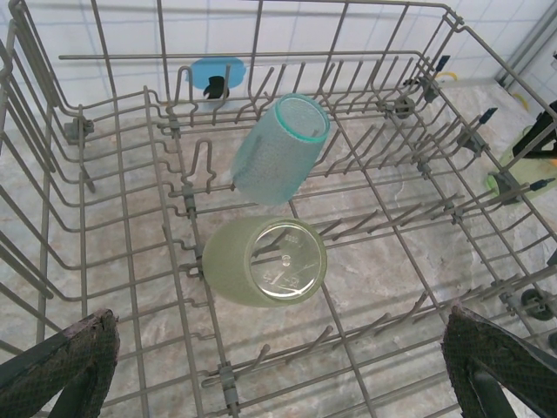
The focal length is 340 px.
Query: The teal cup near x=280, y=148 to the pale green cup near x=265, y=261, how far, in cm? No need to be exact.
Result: 12 centimetres
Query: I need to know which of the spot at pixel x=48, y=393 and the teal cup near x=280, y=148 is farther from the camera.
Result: the teal cup near x=280, y=148
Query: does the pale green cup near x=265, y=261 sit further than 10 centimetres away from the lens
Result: yep
